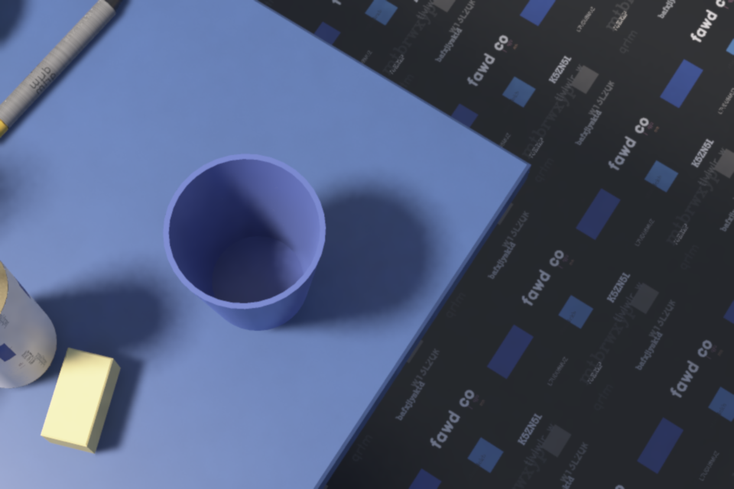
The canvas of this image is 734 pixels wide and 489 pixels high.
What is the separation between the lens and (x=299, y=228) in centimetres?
87.0

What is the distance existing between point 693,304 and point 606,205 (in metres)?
0.150

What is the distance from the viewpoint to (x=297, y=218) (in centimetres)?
86.2

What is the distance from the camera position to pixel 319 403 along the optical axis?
2.912ft

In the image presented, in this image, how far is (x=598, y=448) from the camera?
1648 millimetres

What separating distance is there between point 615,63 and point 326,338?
38.36 inches

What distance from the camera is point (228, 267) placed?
2.977ft

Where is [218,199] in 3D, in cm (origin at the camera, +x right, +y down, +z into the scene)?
(-8.4, -2.5, 85.5)

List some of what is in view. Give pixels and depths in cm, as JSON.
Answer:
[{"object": "cup", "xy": [246, 238], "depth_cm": 91.3}]

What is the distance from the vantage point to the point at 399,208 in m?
0.922

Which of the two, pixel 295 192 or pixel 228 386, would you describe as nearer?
pixel 295 192

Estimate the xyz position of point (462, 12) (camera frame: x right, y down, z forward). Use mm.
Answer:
(115, -277, 1799)

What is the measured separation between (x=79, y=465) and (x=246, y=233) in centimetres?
16.8

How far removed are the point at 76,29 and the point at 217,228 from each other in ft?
0.553

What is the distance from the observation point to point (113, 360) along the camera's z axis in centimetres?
86.9

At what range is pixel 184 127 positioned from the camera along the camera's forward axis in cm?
93.8

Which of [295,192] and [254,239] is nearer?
[295,192]

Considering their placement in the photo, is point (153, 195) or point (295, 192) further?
point (153, 195)
